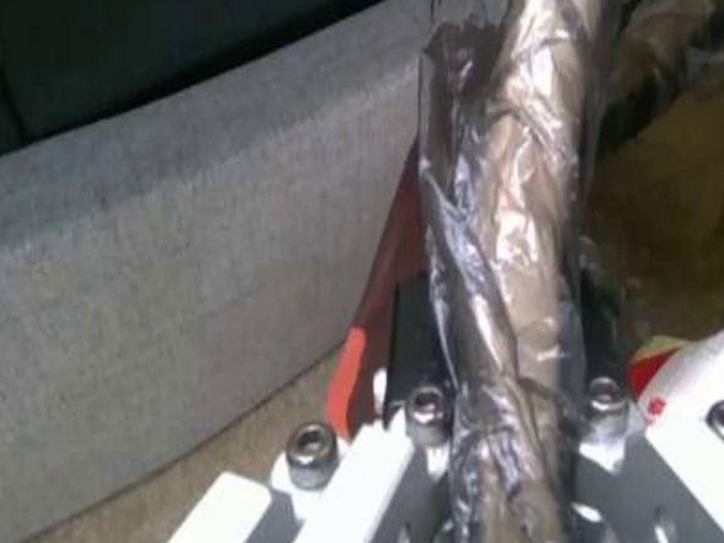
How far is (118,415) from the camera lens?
0.338m

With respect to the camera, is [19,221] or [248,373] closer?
[19,221]

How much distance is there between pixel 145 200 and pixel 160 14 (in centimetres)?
5.8

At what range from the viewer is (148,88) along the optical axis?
261 mm

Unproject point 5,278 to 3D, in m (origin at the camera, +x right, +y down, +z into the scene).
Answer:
(-0.141, 0.002, 0.255)

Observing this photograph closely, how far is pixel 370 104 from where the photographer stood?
0.973 ft

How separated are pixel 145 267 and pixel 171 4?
0.090 metres

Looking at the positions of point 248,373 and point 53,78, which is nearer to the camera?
point 53,78

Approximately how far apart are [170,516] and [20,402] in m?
0.119

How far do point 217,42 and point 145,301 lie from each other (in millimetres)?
98

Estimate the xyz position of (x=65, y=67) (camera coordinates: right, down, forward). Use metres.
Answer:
(-0.114, -0.060, 0.243)

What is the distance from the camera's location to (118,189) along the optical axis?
0.258 m

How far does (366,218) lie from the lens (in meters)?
0.349

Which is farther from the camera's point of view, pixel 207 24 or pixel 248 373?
pixel 248 373

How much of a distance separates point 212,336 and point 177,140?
0.098m

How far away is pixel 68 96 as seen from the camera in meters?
0.250

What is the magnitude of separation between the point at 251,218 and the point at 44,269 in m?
0.087

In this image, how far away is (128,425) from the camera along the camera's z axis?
347mm

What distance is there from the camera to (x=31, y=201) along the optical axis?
25.5 cm

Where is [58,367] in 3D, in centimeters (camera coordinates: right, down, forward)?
(-13.9, 3.3, 29.5)

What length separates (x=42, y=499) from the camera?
35.3 centimetres
